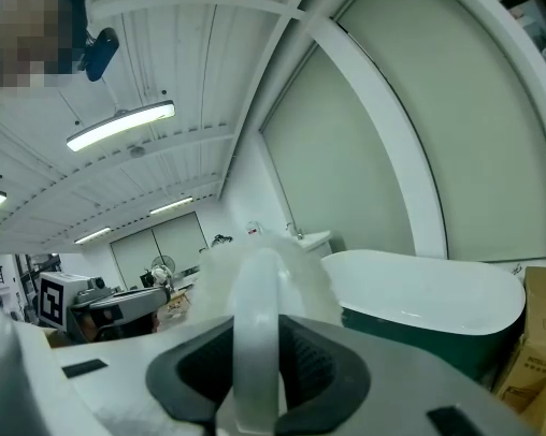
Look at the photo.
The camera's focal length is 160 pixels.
the point at <256, 121> / the point at <305, 205> distance (feet): 5
range the point at <408, 246> to the point at <412, 219> (feet): 1
depth at the point at <383, 320> (feet): 2
